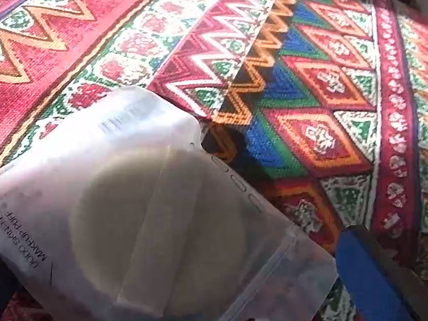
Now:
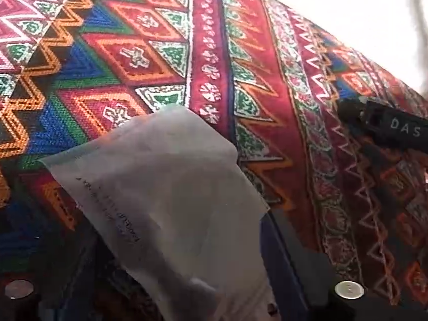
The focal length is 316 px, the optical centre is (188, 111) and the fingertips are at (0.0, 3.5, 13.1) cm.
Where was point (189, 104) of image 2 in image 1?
[380, 131]
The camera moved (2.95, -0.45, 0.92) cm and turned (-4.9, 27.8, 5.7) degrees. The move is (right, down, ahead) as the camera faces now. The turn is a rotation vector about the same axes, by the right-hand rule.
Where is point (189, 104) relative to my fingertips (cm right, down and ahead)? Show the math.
Same point in image 1: (380, 131)
Lens distortion: too large to triangulate
Depth by eye: about 16.5 cm
Right of the camera = (x - centre x) * depth / focal length = (189 - 188) * 16.5 / 316 = 0.1 cm
Down from the camera = (y - centre y) * depth / focal length = (104 - 111) * 16.5 / 316 = -0.4 cm
From the fingertips = (right, down, depth) - fingertips = (0.1, -0.4, 16.5) - (0.0, 3.5, 13.1) = (0.1, -3.9, 3.4) cm
Is that point where the fingertips would close? no
